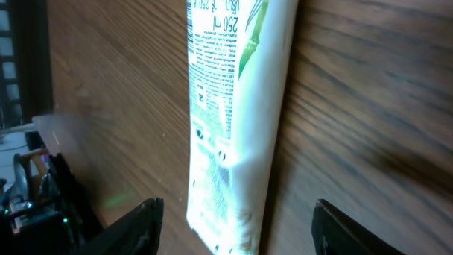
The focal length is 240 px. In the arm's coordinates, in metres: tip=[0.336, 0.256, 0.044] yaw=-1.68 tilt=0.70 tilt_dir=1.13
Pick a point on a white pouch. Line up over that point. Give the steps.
White pouch: pixel (250, 32)
Going straight down, the gripper lands at: (295, 170)
Error right in the picture ≈ -0.010 m
Error up in the picture ≈ 0.069 m
Picture right, in the arm's axes = (cos(yaw), sin(yaw)) = (cos(-1.68), sin(-1.68)) = (-0.109, -0.994)
Picture up, in the arm's axes = (-sin(yaw), cos(yaw)) = (0.994, -0.109)
Move = error right * picture right + error up * picture up = -0.010 * (-0.109, -0.994) + 0.069 * (0.994, -0.109) = (0.070, 0.002) m
Goal = tip + move = (0.336, 0.256) + (0.070, 0.002) = (0.406, 0.258) m
Distance to move = sqrt(0.070^2 + 0.002^2) = 0.070 m
Lined up before the move (within 0.02 m)? 0.070 >= 0.02, so no
